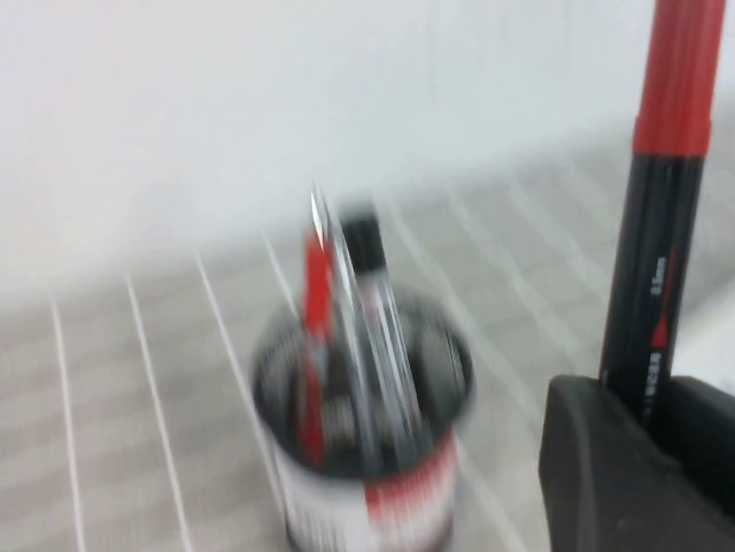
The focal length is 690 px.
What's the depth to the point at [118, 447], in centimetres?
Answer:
Close to 41.2 cm.
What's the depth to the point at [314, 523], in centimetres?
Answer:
Close to 30.4 cm.
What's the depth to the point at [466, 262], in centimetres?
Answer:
Close to 53.2 cm.
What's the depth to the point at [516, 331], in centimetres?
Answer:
Close to 47.2 cm.
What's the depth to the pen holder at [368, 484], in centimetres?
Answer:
Close to 28.4 cm.
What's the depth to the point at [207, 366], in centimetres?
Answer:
Close to 46.0 cm.
